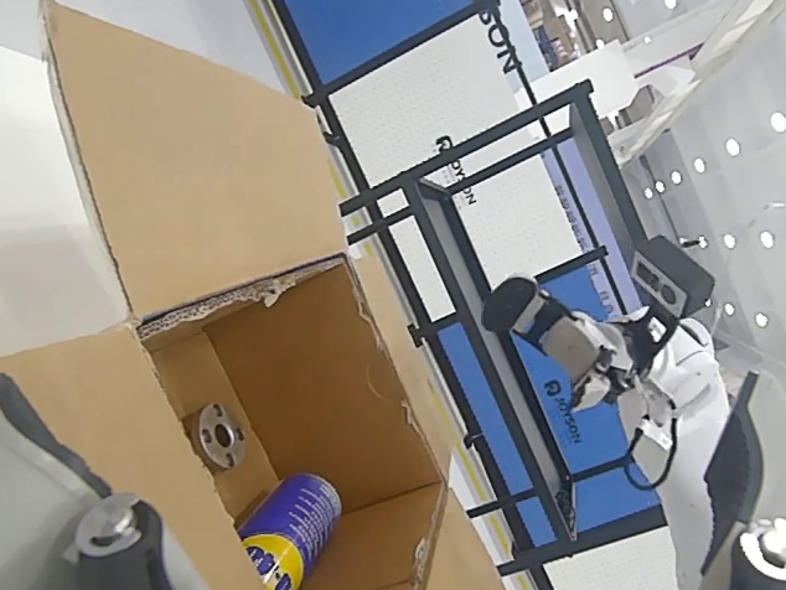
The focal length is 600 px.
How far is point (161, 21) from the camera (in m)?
2.144
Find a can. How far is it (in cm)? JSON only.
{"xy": [289, 527], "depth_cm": 44.5}
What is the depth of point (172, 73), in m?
0.270
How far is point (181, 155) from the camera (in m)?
0.268
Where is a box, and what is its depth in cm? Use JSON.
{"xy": [201, 172], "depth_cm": 28.2}
